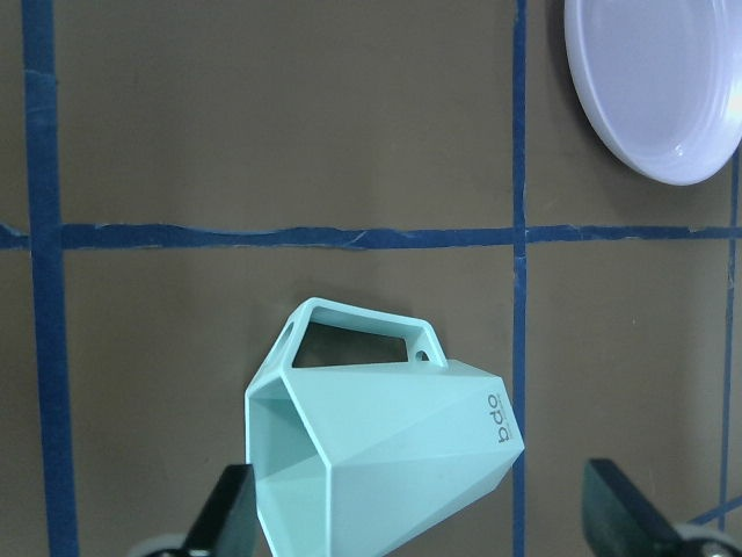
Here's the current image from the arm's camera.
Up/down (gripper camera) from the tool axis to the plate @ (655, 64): Up
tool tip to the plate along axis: 23.1 cm
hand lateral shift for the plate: 17.9 cm to the right
